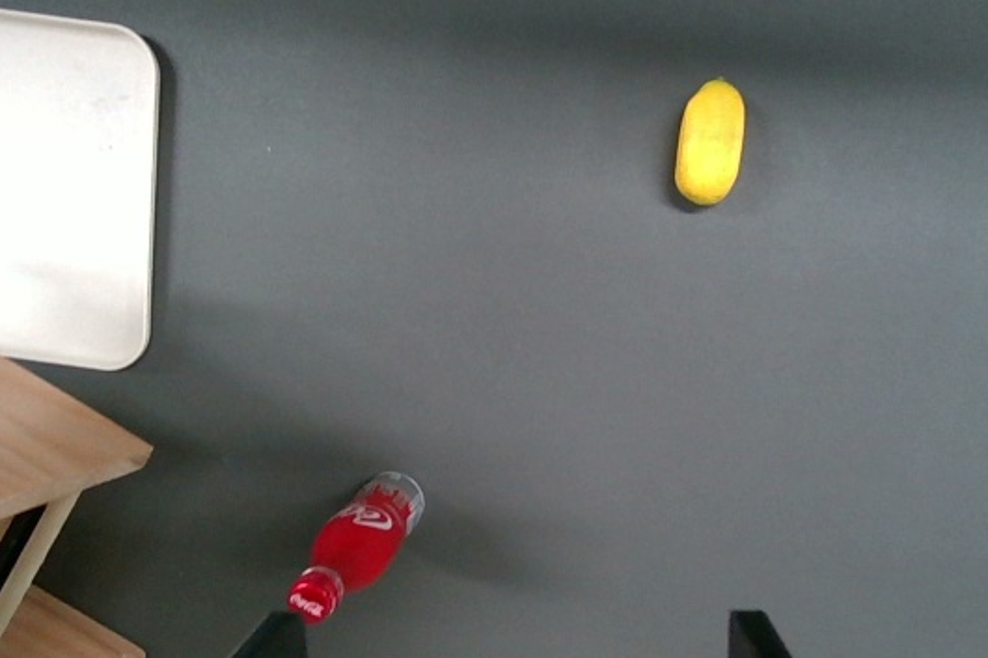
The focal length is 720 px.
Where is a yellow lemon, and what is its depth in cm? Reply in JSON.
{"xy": [711, 142], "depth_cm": 51.0}
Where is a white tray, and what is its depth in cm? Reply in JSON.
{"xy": [43, 181], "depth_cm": 56.9}
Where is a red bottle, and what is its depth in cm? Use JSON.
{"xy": [360, 543], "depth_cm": 47.8}
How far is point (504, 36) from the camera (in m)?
0.55
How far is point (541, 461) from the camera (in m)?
0.60
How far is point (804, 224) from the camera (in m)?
0.57
